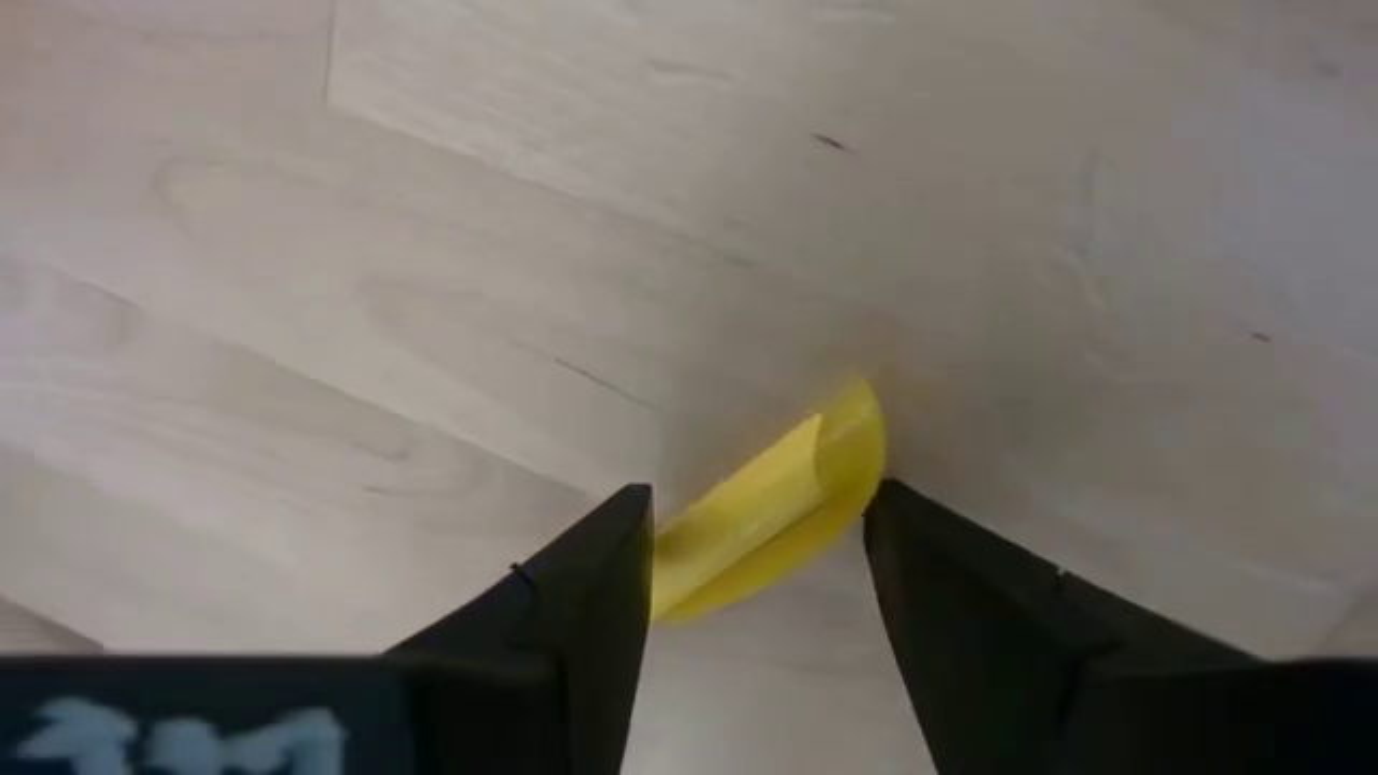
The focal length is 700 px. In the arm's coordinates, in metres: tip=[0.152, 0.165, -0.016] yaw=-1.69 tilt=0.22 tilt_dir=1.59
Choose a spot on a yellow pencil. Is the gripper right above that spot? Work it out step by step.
Yellow pencil: at (769, 500)
Where the gripper would land: (760, 508)
Offset right in the picture ~ 0.002 m
Offset up in the picture ~ 0.007 m
Picture right, in the arm's axes = (cos(yaw), sin(yaw)) = (cos(-1.69), sin(-1.69)) = (-0.119, -0.993)
Picture up, in the arm's axes = (-sin(yaw), cos(yaw)) = (0.993, -0.119)
Move = offset right * picture right + offset up * picture up = 0.002 * (-0.119, -0.993) + 0.007 * (0.993, -0.119) = (0.007, -0.003) m
New position = tip + move = (0.152, 0.165) + (0.007, -0.003) = (0.159, 0.162) m
Distance to move = sqrt(0.007**2 + (-0.003)**2) = 0.008 m
Lined up (within 0.02 m)? 0.008 < 0.02, so yes
